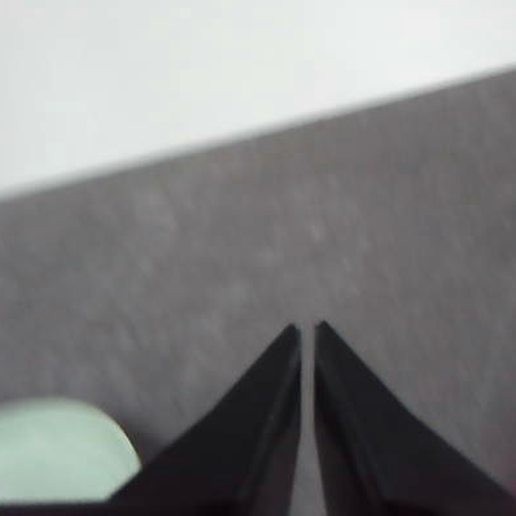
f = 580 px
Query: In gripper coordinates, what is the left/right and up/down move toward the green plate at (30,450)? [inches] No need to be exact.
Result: 6 inches left / 7 inches down
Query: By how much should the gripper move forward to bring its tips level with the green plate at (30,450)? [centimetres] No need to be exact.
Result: 16 centimetres
